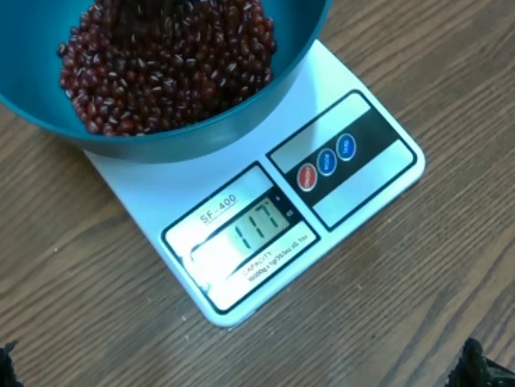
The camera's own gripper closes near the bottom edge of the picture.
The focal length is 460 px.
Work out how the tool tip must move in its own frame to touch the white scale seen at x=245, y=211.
right: 0.4 centimetres; down: 3.6 centimetres; forward: 15.3 centimetres
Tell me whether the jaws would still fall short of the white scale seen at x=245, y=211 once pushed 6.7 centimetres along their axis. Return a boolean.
true
